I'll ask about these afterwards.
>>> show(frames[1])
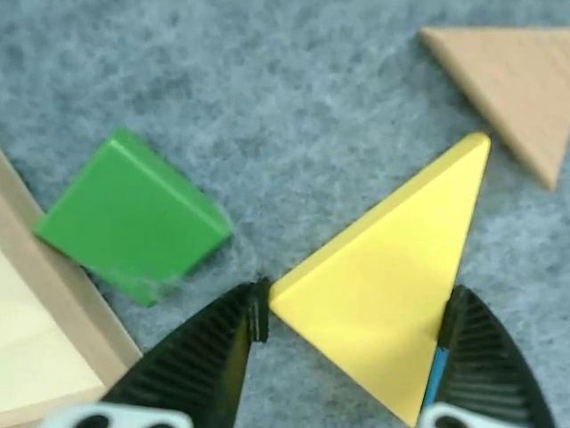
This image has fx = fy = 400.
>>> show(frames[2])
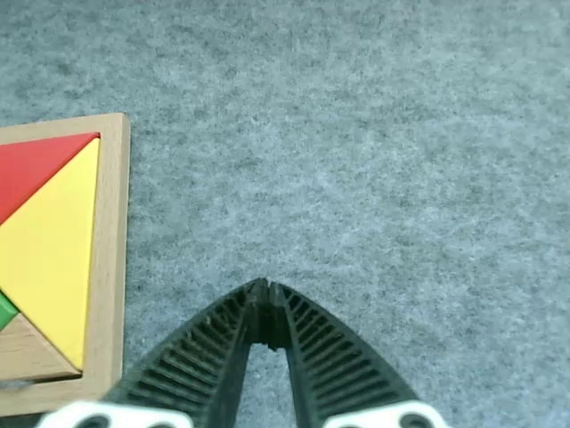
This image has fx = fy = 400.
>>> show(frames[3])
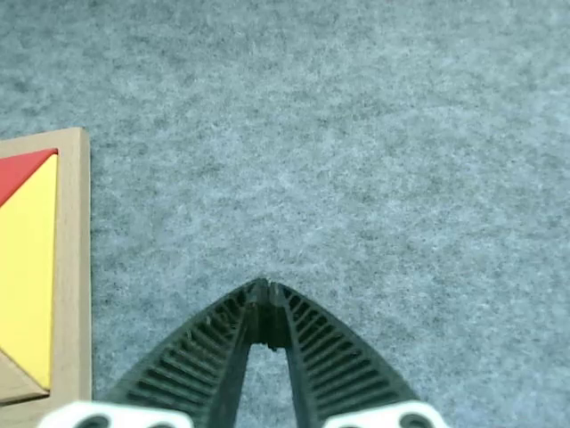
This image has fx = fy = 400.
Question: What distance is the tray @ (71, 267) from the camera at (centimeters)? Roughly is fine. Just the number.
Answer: 15

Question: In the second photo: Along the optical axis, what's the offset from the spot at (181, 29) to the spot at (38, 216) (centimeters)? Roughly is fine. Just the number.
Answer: -4

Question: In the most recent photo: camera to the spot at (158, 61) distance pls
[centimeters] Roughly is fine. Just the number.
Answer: 20

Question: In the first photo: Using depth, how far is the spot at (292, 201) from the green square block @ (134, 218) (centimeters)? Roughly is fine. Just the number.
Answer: 4

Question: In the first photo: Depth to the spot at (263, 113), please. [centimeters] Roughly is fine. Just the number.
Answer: 9

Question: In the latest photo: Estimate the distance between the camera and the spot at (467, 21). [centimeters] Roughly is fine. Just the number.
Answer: 20

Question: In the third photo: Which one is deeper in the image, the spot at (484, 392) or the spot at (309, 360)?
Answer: spot at (484, 392)

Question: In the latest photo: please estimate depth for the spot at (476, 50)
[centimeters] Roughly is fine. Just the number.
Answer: 19

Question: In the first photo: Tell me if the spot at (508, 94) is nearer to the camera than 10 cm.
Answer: Yes.

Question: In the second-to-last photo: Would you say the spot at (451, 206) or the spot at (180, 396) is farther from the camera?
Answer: spot at (451, 206)

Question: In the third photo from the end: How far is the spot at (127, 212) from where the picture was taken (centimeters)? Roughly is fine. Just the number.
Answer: 10

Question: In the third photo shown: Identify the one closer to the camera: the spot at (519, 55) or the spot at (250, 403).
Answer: spot at (250, 403)

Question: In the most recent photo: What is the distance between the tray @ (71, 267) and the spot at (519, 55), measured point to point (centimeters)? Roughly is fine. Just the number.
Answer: 22

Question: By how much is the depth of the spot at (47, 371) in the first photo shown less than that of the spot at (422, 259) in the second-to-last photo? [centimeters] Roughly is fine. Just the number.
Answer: 3

